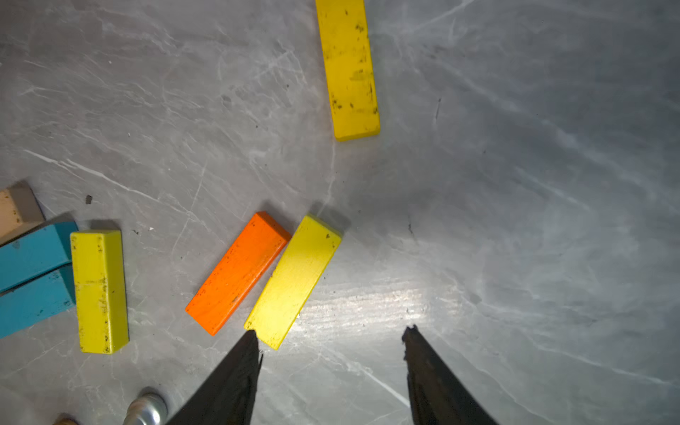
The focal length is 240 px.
the slanted yellow block near 95,245 horizontal offset from tool tip ... Left: 18.0 cm.
the orange block near 263,238 left-right relation to gripper ... Left.
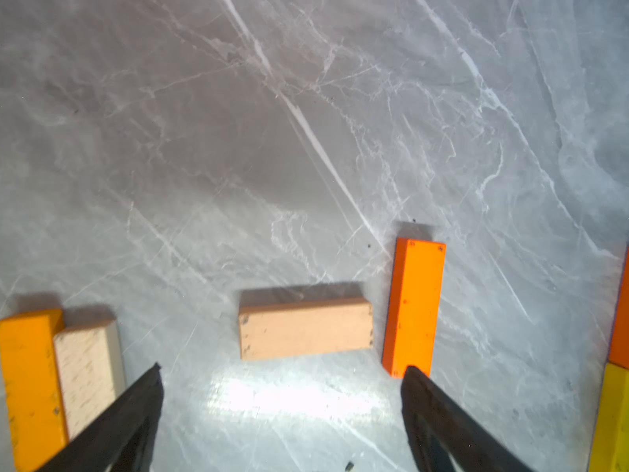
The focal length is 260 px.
the orange block near 420,256 horizontal offset from tool tip ... Right: 9.2 cm.
